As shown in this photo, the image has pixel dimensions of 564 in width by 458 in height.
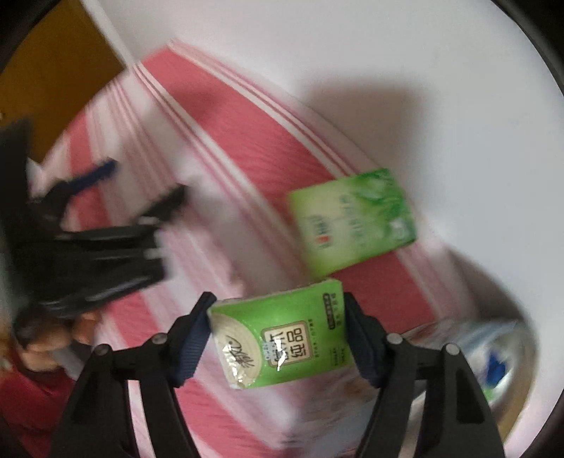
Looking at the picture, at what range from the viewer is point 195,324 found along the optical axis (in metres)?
0.083

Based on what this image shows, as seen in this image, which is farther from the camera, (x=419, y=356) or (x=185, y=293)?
(x=185, y=293)

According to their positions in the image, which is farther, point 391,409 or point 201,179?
point 201,179

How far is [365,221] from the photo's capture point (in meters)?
0.144

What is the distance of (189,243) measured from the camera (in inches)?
6.55

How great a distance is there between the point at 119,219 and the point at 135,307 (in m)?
0.091

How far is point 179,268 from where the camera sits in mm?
162

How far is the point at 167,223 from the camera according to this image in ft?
0.566

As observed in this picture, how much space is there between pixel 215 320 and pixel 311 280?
0.267ft

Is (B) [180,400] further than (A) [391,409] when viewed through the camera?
Yes

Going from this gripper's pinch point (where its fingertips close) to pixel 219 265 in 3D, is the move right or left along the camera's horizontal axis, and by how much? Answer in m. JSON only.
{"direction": "left", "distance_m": 0.047}

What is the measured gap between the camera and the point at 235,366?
0.087m

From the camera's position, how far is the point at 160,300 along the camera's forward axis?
0.157m

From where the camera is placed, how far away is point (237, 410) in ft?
0.434

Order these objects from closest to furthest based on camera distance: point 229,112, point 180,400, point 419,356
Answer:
point 419,356, point 180,400, point 229,112

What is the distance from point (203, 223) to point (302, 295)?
0.369ft

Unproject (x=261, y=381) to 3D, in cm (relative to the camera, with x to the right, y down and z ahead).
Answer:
(-0.9, 6.7, 8.6)

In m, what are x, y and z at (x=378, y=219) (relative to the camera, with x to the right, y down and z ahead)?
(0.070, -0.014, 0.144)

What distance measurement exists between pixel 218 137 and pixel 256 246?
0.374 ft

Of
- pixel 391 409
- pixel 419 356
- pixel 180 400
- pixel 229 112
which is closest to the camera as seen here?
pixel 391 409

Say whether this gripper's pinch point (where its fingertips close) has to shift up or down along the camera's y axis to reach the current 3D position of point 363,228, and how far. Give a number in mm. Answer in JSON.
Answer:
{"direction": "up", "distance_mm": 44}

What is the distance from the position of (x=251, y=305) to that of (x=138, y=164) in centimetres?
21.0

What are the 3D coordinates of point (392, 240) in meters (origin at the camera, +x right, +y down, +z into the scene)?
(0.081, 0.001, 0.142)

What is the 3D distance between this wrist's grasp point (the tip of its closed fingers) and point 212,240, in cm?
7.4

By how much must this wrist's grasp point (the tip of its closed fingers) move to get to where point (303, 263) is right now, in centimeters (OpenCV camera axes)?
(1.6, -1.8, 2.6)

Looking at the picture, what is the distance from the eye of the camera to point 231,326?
3.46 inches

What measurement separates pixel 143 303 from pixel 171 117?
0.672 ft
